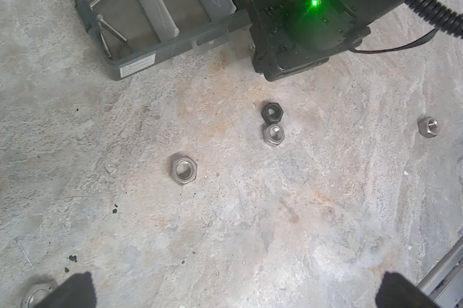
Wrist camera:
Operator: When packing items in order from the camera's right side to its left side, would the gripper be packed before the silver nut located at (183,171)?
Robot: yes
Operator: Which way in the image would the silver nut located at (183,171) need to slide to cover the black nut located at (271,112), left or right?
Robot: right
